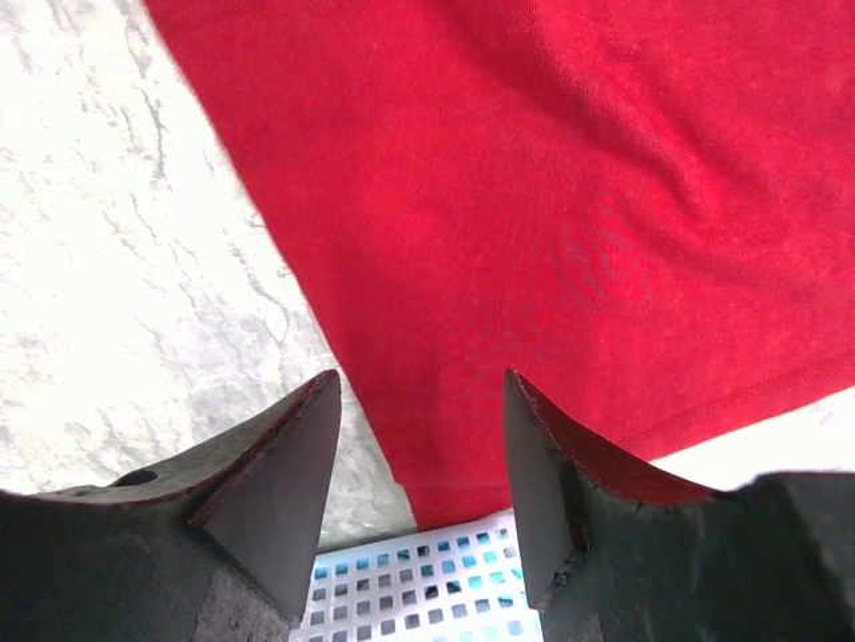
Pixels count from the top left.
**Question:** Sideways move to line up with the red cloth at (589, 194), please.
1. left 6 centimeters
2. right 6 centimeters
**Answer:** 2.

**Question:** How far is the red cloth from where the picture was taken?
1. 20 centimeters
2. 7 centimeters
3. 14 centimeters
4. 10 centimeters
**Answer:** 1.

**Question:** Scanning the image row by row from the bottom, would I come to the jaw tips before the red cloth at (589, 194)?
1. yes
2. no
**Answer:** 1.

